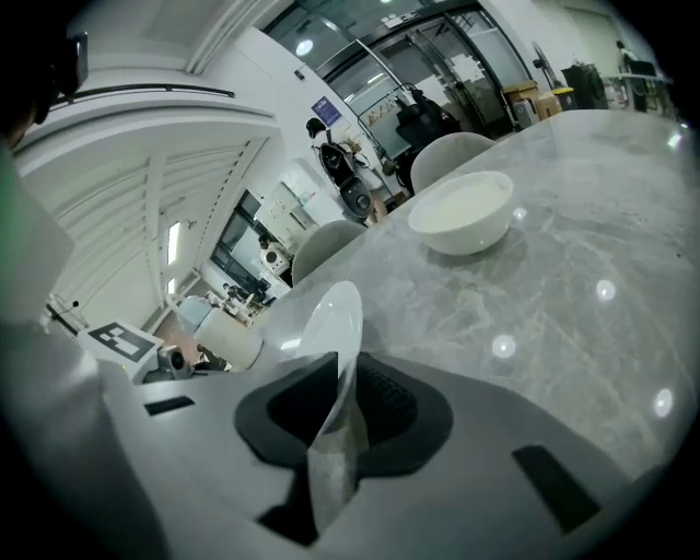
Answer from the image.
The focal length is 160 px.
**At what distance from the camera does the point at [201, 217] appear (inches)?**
115.5

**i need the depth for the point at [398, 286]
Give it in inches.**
7.0

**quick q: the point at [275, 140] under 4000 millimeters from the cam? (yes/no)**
Yes.

